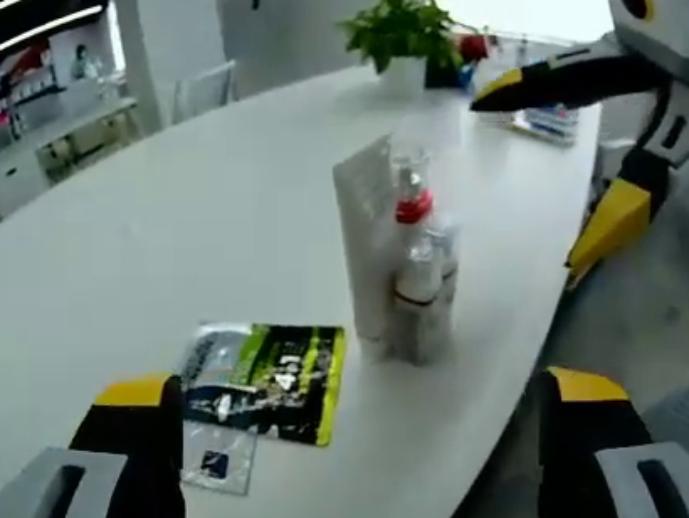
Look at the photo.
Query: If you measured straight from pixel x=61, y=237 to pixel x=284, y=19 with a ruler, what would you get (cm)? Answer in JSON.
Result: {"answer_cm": 266.1}
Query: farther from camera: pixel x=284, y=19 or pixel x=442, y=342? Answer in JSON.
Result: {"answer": "pixel x=284, y=19"}
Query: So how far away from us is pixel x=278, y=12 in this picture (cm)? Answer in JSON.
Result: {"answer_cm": 237.1}
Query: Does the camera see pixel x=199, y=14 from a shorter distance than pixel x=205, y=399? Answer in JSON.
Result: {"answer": false}
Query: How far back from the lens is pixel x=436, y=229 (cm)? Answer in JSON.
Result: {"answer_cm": 24.7}
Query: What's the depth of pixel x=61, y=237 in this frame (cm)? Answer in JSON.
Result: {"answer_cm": 53.6}
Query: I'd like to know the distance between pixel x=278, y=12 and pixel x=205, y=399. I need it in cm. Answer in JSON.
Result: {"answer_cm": 300.9}
